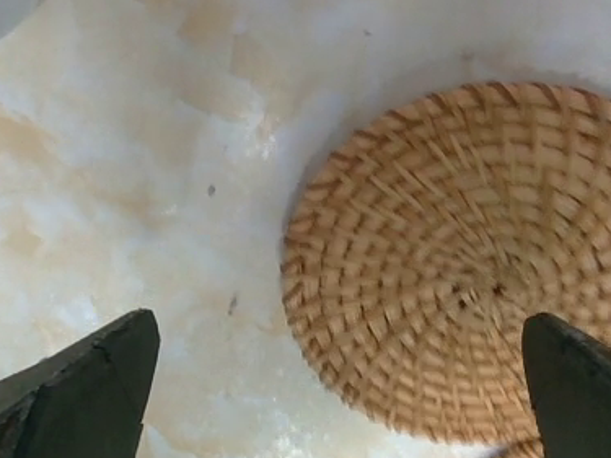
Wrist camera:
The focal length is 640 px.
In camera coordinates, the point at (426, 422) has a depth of 18.5 centimetres.
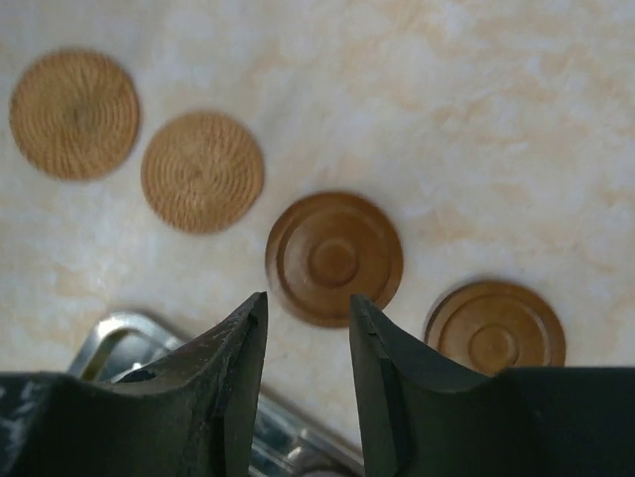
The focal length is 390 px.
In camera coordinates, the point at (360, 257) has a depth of 30.9 centimetres.
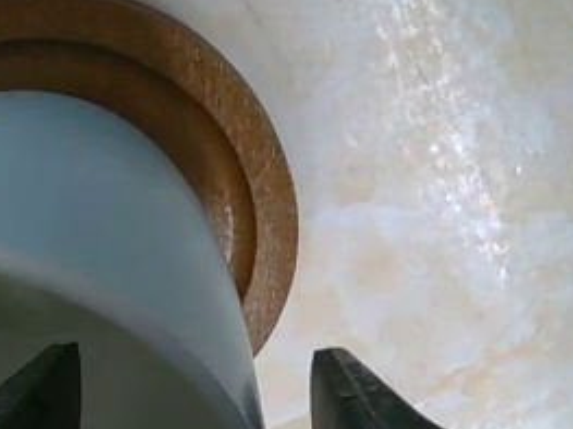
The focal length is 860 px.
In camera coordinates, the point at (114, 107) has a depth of 17.9 centimetres.
